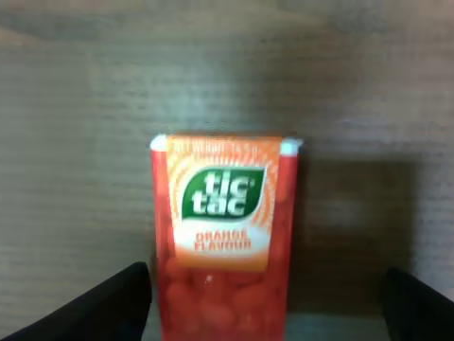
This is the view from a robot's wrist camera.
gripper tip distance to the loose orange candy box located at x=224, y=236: 1.1 inches
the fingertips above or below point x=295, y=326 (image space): above
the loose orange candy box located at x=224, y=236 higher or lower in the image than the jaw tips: higher
